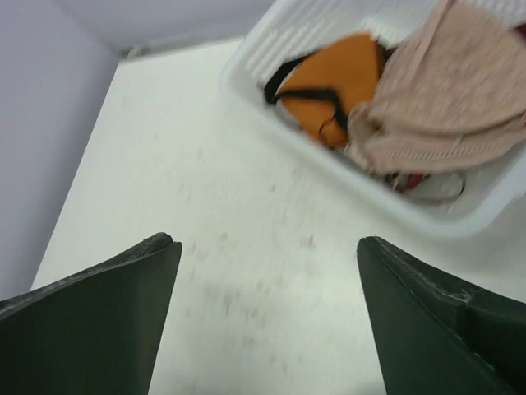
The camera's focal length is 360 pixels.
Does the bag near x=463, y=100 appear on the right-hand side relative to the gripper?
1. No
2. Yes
2
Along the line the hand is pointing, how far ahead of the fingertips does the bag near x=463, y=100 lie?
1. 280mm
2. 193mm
2
